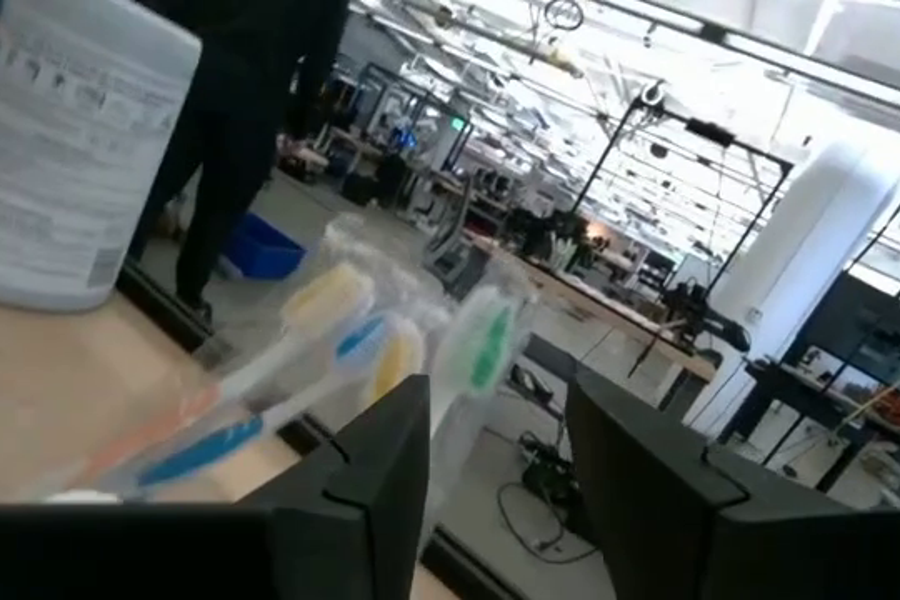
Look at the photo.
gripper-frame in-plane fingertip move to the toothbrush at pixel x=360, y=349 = Left by 3.9 cm, down by 2.1 cm.
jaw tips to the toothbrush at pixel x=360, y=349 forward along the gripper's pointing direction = 6.6 cm.
